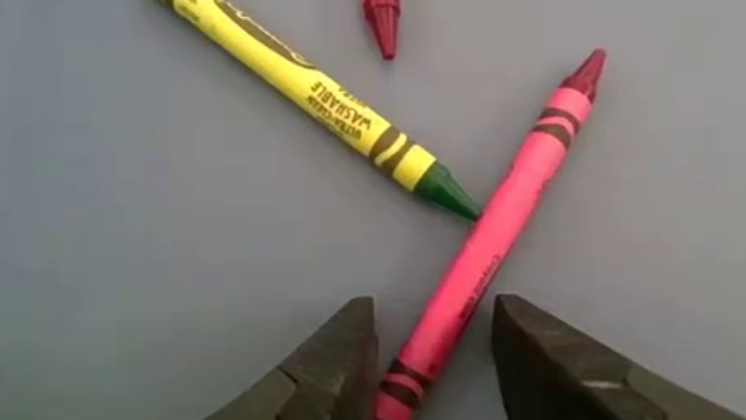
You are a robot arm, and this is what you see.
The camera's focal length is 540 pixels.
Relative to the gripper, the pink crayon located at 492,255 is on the right.
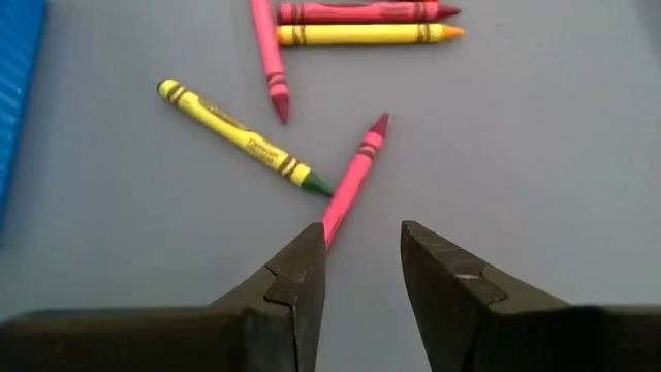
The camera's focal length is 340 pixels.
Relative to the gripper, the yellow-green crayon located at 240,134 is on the left.
